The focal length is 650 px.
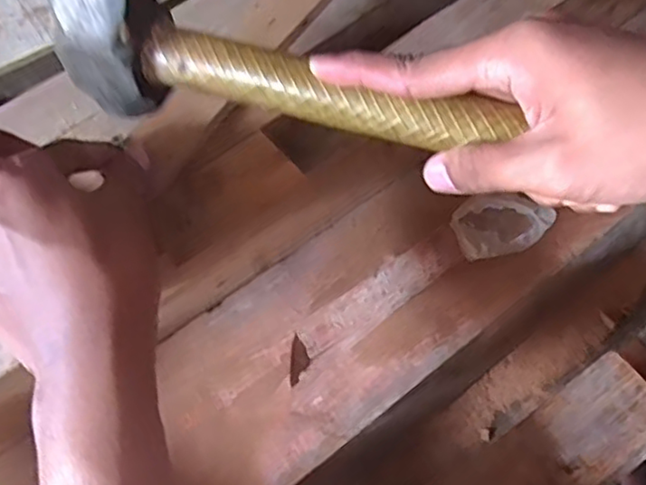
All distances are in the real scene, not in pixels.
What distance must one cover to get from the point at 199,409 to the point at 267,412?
43 mm

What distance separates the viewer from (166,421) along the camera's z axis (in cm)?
40.3

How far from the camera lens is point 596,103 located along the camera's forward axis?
232mm

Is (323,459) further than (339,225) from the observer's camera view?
No

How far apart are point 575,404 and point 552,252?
0.116m

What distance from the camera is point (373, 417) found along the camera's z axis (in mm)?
383

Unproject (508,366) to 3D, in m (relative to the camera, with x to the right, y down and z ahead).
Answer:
(0.127, 0.085, 0.444)

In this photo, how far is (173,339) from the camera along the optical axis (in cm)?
44.3

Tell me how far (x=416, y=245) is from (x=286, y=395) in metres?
0.134

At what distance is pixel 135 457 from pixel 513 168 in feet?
0.601

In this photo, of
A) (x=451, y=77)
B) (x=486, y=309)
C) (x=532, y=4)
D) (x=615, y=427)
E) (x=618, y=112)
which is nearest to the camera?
(x=618, y=112)

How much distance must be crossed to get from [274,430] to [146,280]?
0.463 feet

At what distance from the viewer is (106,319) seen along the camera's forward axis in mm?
269

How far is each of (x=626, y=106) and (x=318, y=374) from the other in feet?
0.823

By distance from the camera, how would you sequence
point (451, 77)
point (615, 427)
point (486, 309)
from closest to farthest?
point (451, 77), point (615, 427), point (486, 309)

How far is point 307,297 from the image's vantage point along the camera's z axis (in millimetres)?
449

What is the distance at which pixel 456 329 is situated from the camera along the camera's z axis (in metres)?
0.402

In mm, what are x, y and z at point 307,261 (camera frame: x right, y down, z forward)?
(-11, 13, 469)

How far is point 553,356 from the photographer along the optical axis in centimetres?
44.2

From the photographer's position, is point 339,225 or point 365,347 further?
point 339,225

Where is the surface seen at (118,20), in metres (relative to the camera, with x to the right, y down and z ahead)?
(-0.089, -0.096, 0.283)

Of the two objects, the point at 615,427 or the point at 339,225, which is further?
the point at 339,225

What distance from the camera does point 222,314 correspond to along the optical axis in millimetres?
452
